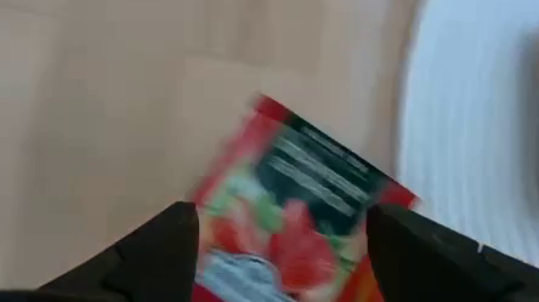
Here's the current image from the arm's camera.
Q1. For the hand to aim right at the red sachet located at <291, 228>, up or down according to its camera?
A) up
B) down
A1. B

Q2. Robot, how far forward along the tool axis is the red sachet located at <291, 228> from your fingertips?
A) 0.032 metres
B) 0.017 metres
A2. B

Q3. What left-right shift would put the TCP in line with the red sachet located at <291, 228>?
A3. 0.005 metres right

